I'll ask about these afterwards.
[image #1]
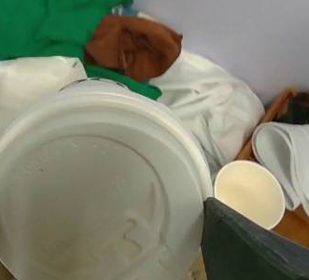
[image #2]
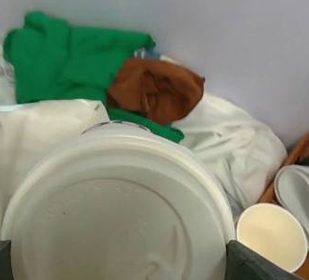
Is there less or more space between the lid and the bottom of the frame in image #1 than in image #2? more
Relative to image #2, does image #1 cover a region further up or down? down
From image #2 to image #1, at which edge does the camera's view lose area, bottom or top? top
